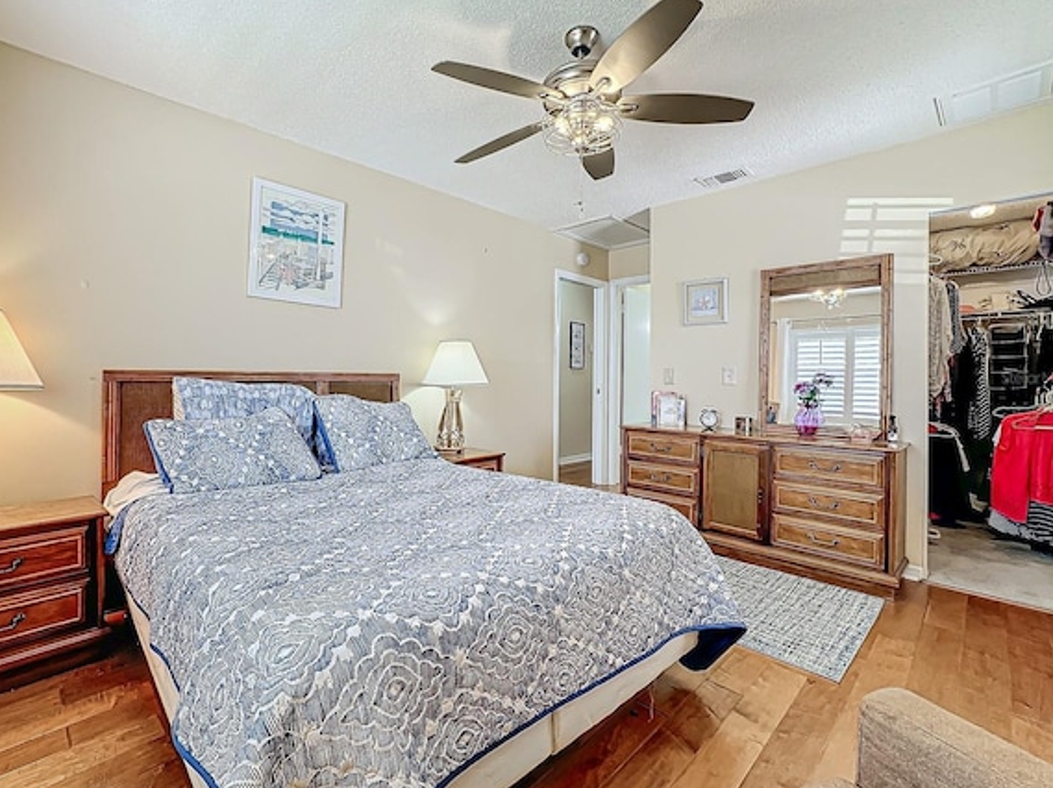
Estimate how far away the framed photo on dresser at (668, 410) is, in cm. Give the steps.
Edge pixels: (668, 391), (668, 428)
Physical size ≈ 29.3 cm
Size in the image = 428 - 391 = 37 px
Focal length ≈ 520 px
Depth = focal length × physical size / size in the image = 520 × 29.3 / 37 = 411.8 cm
